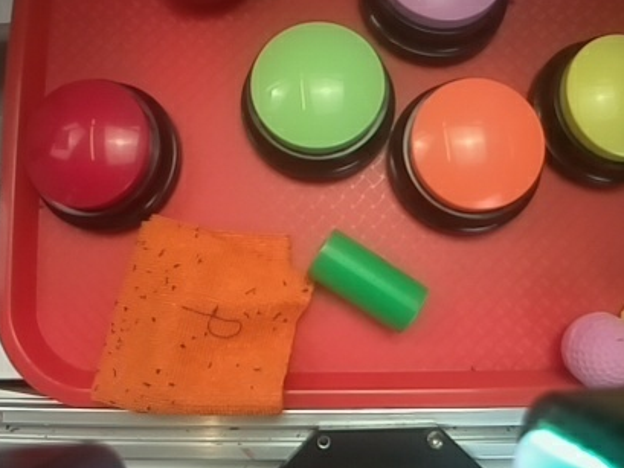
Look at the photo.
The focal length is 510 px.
(1) Say the depth of the cylinder at column 369, row 278. Answer in a sentence.
Solution: That's 10 inches.
(2) Let me know the depth of the point at column 533, row 95. Tell me briefly.
Solution: Close to 12 inches.
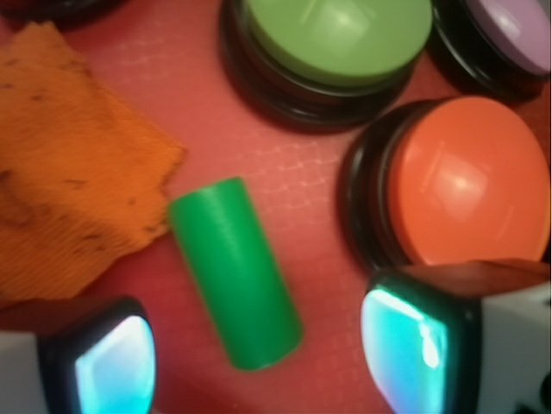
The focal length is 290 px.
(3) Say the depth of the cylinder at column 234, row 268. Answer in a sentence.
Solution: That's 4 inches.
(4) Let me know the depth of the point at column 90, row 34. Tell me briefly.
Solution: Close to 5 inches.
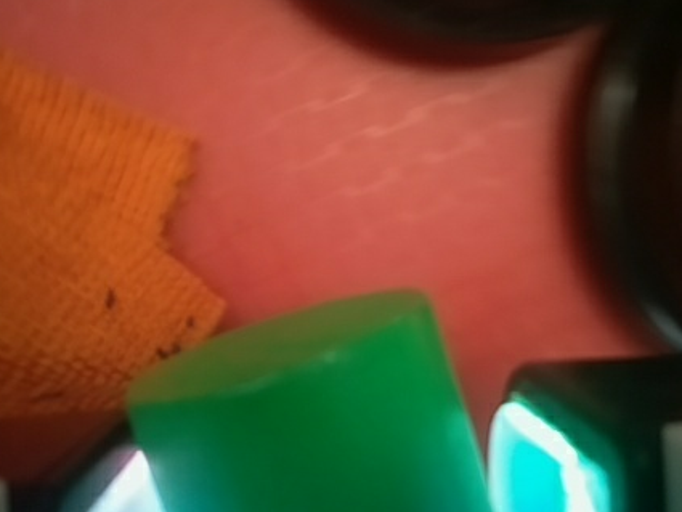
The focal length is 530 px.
(5) Say the depth of the point at column 430, row 254. Answer in a sentence.
Solution: That's 4 inches.
(6) Let me know the depth of the point at column 377, row 127. Tell me briefly.
Solution: Close to 4 inches.
